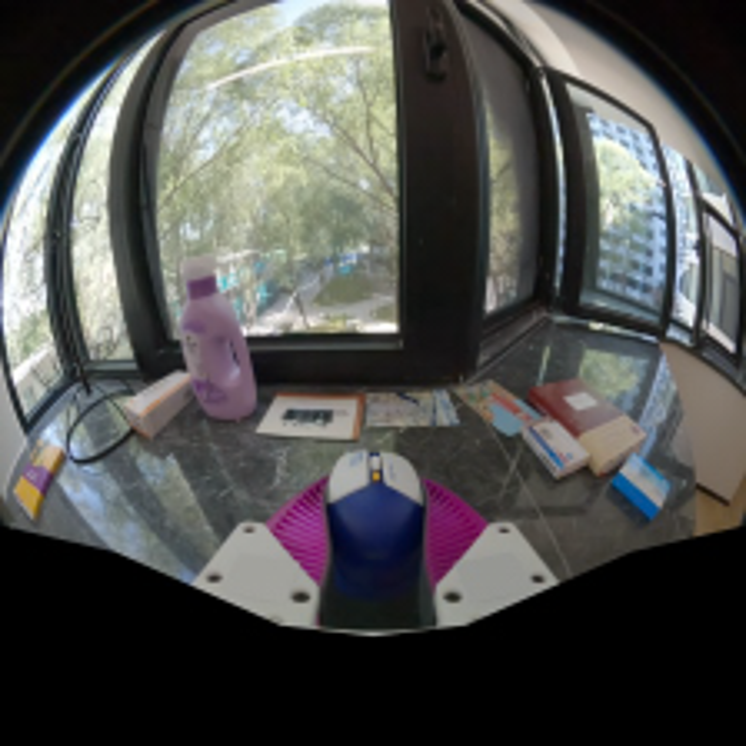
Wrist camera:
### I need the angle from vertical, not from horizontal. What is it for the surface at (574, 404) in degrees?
89 deg

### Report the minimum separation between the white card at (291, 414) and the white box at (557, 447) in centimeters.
25.1 cm

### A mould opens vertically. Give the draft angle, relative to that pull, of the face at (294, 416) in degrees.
89 deg

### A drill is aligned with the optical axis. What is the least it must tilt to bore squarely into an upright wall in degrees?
28 deg

